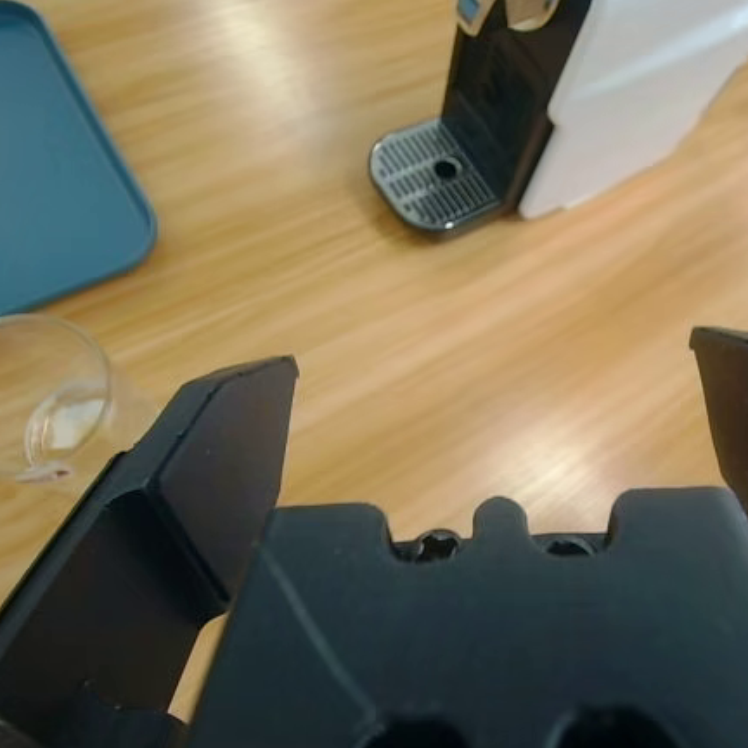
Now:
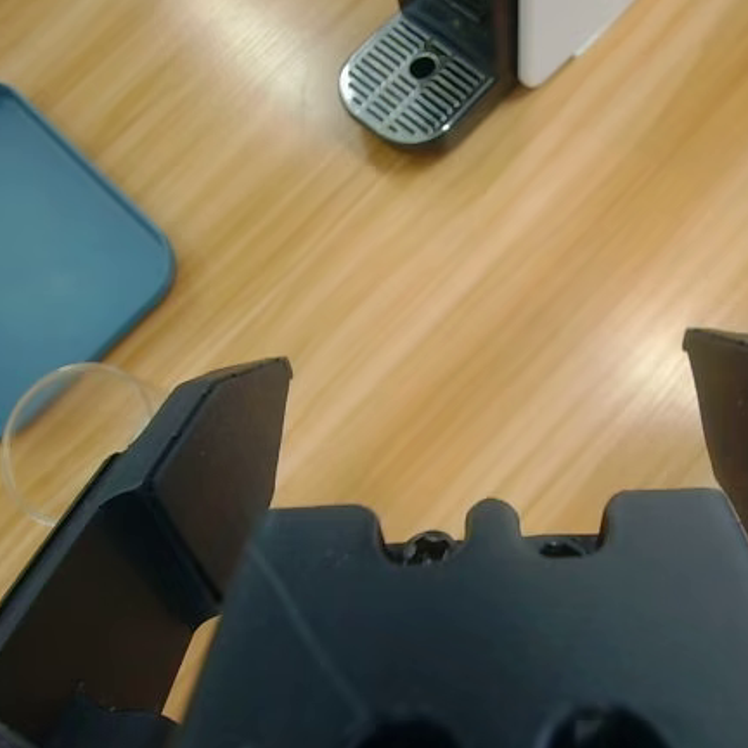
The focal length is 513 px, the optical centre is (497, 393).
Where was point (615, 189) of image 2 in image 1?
[568, 320]
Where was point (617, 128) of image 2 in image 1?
[581, 274]
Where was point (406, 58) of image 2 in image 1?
[434, 156]
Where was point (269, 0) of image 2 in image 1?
[324, 54]
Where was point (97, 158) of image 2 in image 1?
[106, 117]
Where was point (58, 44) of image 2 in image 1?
out of view
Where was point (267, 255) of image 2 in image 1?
[251, 268]
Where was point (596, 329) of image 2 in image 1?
[526, 428]
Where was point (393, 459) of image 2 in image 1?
[315, 492]
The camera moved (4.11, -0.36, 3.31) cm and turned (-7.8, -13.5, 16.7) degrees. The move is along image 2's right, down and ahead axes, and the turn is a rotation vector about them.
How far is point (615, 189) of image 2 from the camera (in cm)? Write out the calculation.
In image 1: (568, 320)
Lens distortion: small
Corrected for the turn = (568, 320) rotated by (7.8, 13.5, -16.7) degrees = (663, 203)
Shift in x = 663 - 615 = 48 px
Pixels from centre = 663 - 497 = 166 px
Depth = (focal length * move right - pixels from centre * move ahead) / shift = (513 * 4.11 - 166 * 3.31) / 48 = (2108.43 - 549.46) / 48 = 1558.97 / 48 = 32.5 cm
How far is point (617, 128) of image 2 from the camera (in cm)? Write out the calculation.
In image 1: (581, 274)
Lens distortion: small
Corrected for the turn = (581, 274) rotated by (7.8, 13.5, -16.7) degrees = (664, 148)
Shift in x = 664 - 617 = 47 px
Pixels from centre = 664 - 497 = 167 px
Depth = (focal length * move right - pixels from centre * move ahead) / shift = (513 * 4.11 - 167 * 3.31) / 47 = (2108.43 - 552.77) / 47 = 1555.66 / 47 = 33.1 cm
